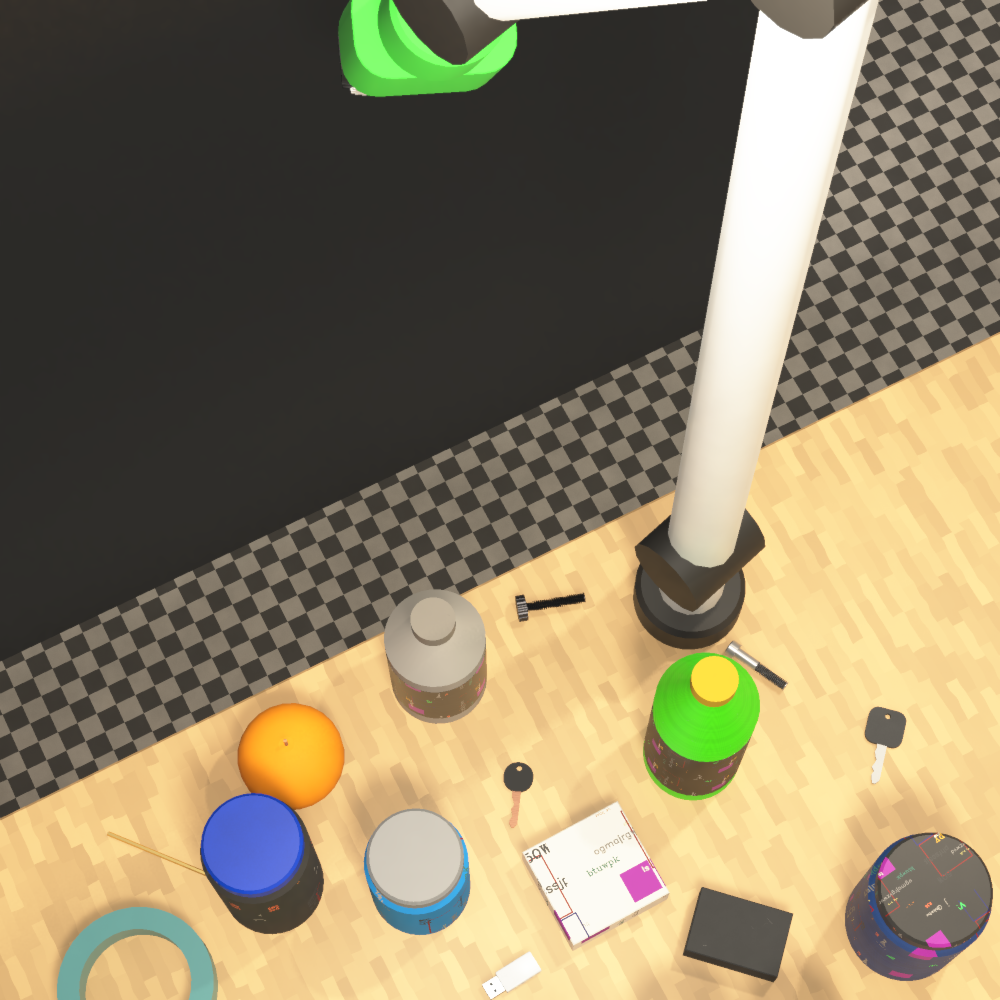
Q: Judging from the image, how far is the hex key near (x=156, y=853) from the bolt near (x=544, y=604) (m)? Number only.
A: 0.33
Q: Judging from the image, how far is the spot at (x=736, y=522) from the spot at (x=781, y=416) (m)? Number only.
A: 0.97
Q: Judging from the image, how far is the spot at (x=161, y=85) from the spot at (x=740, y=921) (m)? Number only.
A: 0.69
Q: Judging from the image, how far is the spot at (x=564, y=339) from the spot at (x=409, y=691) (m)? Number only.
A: 0.80
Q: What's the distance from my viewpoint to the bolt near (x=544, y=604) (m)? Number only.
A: 1.60
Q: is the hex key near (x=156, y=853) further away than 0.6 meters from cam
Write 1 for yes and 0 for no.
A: 1
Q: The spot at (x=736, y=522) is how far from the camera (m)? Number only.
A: 1.41
